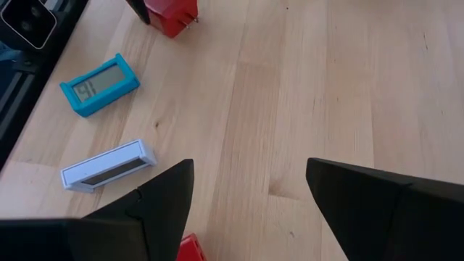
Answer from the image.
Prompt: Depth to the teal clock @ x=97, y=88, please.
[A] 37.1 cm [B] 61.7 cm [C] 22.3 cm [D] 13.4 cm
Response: [C] 22.3 cm

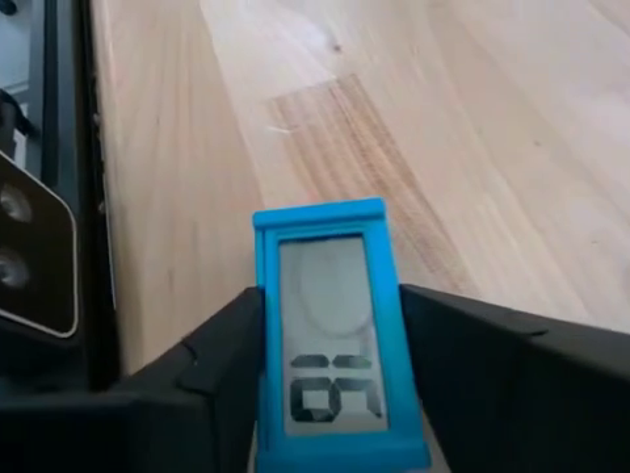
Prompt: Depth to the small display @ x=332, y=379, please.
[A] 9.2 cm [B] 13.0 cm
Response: [A] 9.2 cm

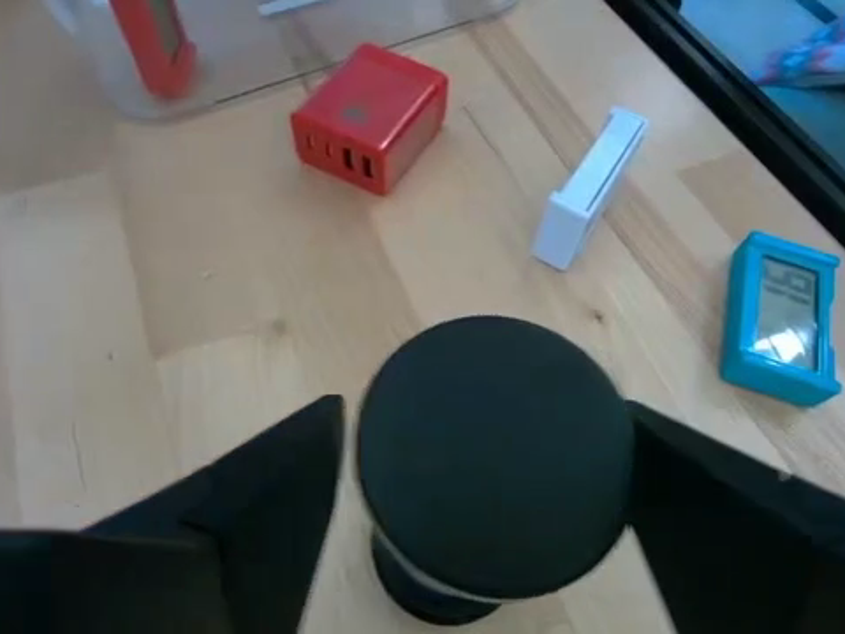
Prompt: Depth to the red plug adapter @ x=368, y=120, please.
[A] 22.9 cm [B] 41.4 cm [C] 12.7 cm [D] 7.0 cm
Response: [A] 22.9 cm

